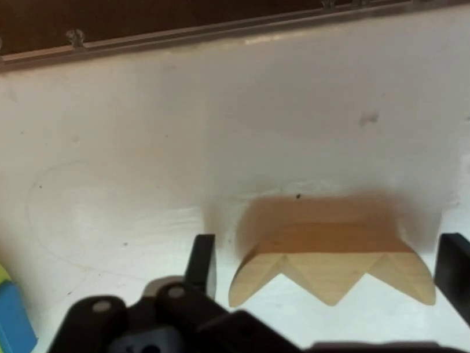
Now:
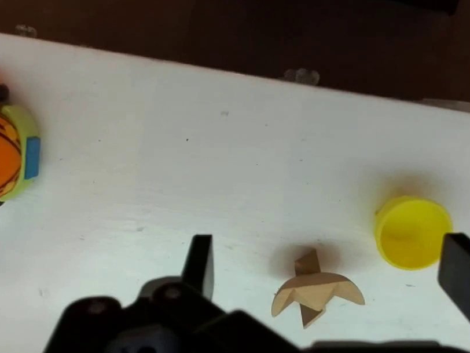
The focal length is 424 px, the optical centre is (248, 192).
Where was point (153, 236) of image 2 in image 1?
out of view
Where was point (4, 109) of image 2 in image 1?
out of view
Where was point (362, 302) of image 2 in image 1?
out of view
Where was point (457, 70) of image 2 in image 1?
out of view
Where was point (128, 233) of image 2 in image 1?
out of view
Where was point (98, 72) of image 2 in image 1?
[71, 117]
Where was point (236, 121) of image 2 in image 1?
[394, 132]
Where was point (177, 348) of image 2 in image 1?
on the gripper
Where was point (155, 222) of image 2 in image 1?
hidden
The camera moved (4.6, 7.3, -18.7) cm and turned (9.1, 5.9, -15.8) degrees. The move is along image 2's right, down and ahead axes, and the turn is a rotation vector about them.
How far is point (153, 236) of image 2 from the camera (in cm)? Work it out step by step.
Match in image 1: out of view, so can't triangulate
Depth by eye ≈ 37.0 cm
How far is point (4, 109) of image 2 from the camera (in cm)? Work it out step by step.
Match in image 1: out of view, so can't triangulate
Depth by eye ≈ 31.5 cm
